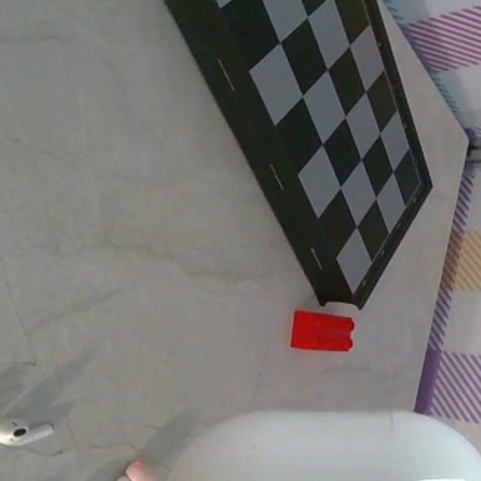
Verify: width of the red block > 3 inches?
Answer: no
How much distance lies between the earbud seen at x=15, y=431 and the red block seen at x=316, y=331, point to point, in inches?
Answer: 9.8 inches
